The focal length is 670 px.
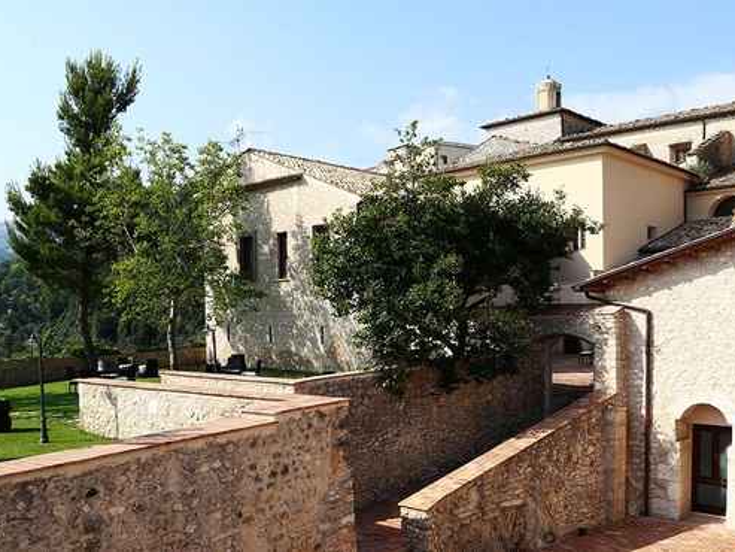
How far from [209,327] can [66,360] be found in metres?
7.89

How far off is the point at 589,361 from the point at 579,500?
8569 mm

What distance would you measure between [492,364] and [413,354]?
1884mm

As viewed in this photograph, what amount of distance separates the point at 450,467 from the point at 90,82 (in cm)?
2335

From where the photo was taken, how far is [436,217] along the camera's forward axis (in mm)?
14435

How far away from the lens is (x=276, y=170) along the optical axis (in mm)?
22266

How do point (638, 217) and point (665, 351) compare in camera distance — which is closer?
point (665, 351)

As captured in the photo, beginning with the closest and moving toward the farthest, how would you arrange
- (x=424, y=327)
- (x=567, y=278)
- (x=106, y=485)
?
(x=106, y=485) → (x=424, y=327) → (x=567, y=278)

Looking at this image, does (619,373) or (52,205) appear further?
(52,205)

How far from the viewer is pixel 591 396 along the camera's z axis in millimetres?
14380

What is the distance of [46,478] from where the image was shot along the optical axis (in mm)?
6570

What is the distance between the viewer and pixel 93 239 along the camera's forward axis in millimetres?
26404

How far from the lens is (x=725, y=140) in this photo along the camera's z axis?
82.5 ft

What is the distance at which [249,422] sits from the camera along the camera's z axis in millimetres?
8570

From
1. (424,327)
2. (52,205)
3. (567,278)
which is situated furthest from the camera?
(52,205)

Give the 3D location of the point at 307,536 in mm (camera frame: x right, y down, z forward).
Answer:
(-796, 3515, 9113)

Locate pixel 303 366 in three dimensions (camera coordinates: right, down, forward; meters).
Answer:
(-2.00, 2.85, 21.30)

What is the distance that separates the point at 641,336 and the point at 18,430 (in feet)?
43.8

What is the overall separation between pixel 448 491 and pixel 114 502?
212 inches

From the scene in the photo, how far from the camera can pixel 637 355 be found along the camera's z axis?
1426 centimetres

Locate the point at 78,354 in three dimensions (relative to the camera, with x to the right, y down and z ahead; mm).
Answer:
(-11737, 3192, 28230)

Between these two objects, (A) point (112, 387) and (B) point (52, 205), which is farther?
(B) point (52, 205)

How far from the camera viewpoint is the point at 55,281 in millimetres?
28317
